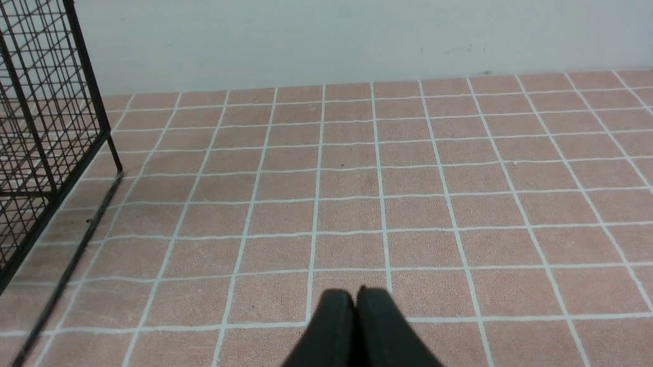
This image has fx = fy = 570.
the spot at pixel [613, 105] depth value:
0.490 m
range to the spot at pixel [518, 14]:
0.518 m
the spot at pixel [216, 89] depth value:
0.568 m
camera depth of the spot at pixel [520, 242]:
0.357 m
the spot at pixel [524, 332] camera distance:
0.299 m
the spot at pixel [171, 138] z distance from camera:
0.497 m
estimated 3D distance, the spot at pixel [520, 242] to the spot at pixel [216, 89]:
0.340 m
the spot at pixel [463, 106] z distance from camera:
0.508 m
